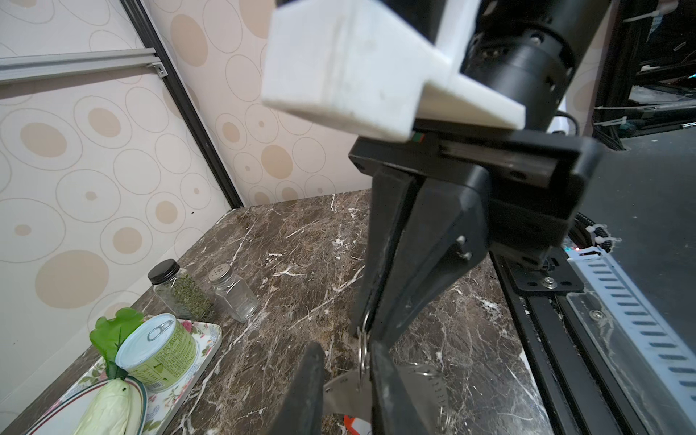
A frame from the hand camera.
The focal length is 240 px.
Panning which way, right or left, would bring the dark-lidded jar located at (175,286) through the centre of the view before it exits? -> left
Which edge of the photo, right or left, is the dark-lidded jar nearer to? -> left
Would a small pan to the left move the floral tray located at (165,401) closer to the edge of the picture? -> no
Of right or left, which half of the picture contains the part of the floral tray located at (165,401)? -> left
